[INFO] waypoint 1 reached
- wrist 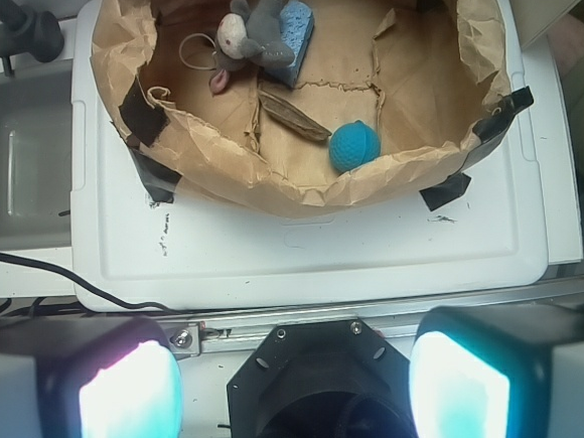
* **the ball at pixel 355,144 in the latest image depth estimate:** 24.9cm.
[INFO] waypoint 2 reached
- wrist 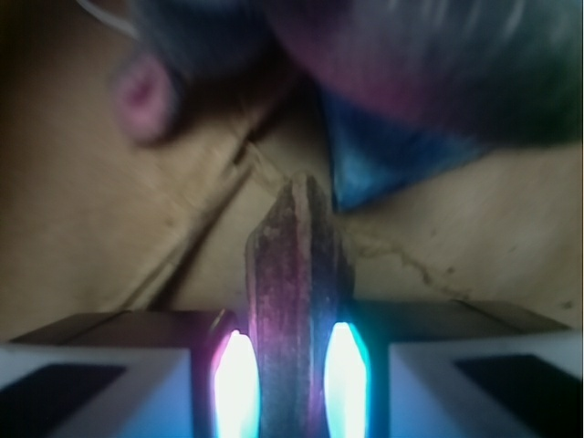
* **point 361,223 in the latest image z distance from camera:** 7.0cm.
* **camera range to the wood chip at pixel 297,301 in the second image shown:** 6.0cm.
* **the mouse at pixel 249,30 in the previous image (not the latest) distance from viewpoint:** 24.5cm.
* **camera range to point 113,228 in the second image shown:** 7.4cm.
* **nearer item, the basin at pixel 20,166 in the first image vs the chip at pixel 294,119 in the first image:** The chip.
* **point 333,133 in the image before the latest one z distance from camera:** 28.8cm.
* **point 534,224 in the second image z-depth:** 6.6cm.
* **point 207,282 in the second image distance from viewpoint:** 7.3cm.
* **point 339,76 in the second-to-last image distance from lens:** 29.2cm.
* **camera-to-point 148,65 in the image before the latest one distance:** 17.8cm.
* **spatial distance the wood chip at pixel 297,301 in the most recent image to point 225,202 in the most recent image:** 2.8cm.
